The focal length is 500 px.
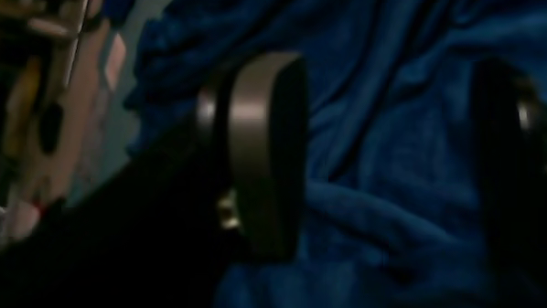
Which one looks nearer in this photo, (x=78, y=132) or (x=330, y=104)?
(x=330, y=104)

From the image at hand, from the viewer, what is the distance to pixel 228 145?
3.44 inches

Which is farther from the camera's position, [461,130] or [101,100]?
[101,100]

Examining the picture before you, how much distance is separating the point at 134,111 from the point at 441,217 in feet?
1.636

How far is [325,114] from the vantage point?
0.266 m

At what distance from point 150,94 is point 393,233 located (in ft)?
1.324

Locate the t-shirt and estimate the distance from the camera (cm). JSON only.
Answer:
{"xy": [439, 42], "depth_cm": 20.5}

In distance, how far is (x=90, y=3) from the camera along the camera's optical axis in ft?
3.246

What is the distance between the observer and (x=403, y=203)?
8.38 inches

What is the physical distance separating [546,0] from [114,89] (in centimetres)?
65.6

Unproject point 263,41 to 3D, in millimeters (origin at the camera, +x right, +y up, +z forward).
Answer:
(-6, 77, 348)

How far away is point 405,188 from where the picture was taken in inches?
8.33

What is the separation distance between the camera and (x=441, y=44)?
0.666 feet

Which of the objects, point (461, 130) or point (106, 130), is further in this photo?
point (106, 130)

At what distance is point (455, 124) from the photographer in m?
0.192

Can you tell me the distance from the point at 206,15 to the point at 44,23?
0.780m

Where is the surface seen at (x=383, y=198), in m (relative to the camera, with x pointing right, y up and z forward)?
(0.050, -0.020, 0.223)

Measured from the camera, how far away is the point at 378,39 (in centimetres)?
23.1
